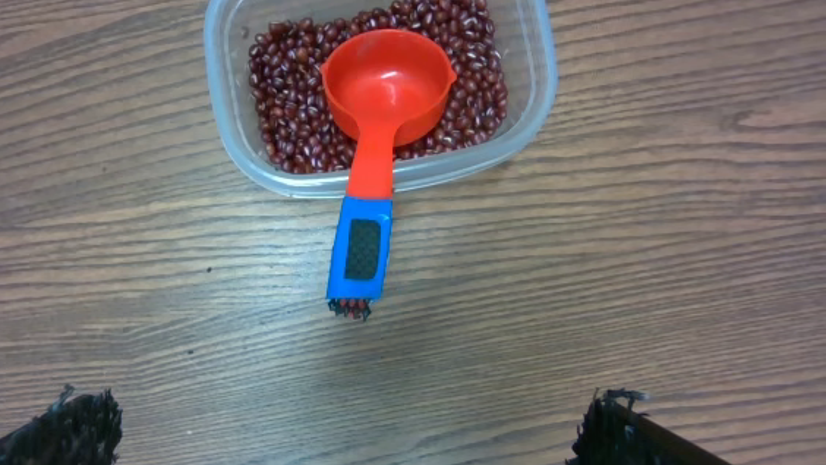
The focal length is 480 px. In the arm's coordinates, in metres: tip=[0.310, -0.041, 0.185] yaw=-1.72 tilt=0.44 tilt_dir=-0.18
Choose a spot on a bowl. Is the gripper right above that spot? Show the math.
Bowl: pixel (527, 49)
Where the gripper would land: (350, 306)
Error right in the picture ≈ 0.084 m
Error up in the picture ≈ 0.132 m
Picture right, in the arm's axes = (cos(yaw), sin(yaw)) = (cos(-1.72), sin(-1.72)) = (-0.149, -0.989)
Picture up, in the arm's axes = (-sin(yaw), cos(yaw)) = (0.989, -0.149)
Move = error right × picture right + error up × picture up = 0.084 × (-0.149, -0.989) + 0.132 × (0.989, -0.149) = (0.118, -0.103) m
Target = tip + move = (0.310, -0.041) + (0.118, -0.103) = (0.428, -0.144) m
Distance to move = √(0.118² + (-0.103)²) = 0.157 m
Lined up (within 0.02 m)? 0.157 ≥ 0.02, so no
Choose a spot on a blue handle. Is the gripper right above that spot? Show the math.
Blue handle: pixel (365, 222)
Where the gripper would land: (350, 306)
Error right in the picture ≈ 0.005 m
Error up in the picture ≈ 0.046 m
Picture right, in the arm's axes = (cos(yaw), sin(yaw)) = (cos(-1.72), sin(-1.72)) = (-0.149, -0.989)
Picture up, in the arm's axes = (-sin(yaw), cos(yaw)) = (0.989, -0.149)
Move = error right × picture right + error up × picture up = 0.005 × (-0.149, -0.989) + 0.046 × (0.989, -0.149) = (0.045, -0.012) m
Target = tip + move = (0.310, -0.041) + (0.045, -0.012) = (0.355, -0.053) m
Distance to move = √(0.045² + (-0.012)²) = 0.047 m
Lined up (within 0.02 m)? 0.047 ≥ 0.02, so no
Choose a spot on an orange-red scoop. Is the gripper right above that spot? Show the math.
Orange-red scoop: pixel (388, 74)
Where the gripper would land: (350, 306)
Error right in the picture ≈ 0.021 m
Error up in the picture ≈ 0.133 m
Picture right, in the arm's axes = (cos(yaw), sin(yaw)) = (cos(-1.72), sin(-1.72)) = (-0.149, -0.989)
Picture up, in the arm's axes = (-sin(yaw), cos(yaw)) = (0.989, -0.149)
Move = error right × picture right + error up × picture up = 0.021 × (-0.149, -0.989) + 0.133 × (0.989, -0.149) = (0.128, -0.041) m
Target = tip + move = (0.310, -0.041) + (0.128, -0.041) = (0.438, -0.082) m
Distance to move = √(0.128² + (-0.041)²) = 0.134 m
Lined up (within 0.02 m)? 0.134 ≥ 0.02, so no
